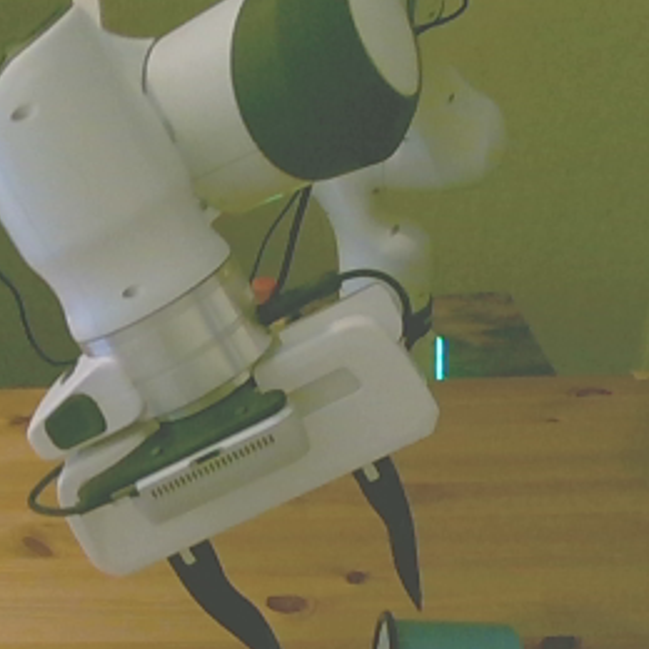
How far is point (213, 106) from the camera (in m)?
0.446
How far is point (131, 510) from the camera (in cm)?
50.9
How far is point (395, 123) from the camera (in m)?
0.441
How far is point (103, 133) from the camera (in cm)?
41.2
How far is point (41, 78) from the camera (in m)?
0.403
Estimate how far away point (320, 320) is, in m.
0.472
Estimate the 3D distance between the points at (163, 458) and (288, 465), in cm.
6.4
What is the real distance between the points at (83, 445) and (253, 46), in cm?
20.0
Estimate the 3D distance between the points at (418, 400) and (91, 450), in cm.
16.3
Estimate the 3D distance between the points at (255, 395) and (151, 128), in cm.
13.3
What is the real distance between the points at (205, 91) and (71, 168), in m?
0.081
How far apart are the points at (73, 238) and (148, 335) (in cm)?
5.4
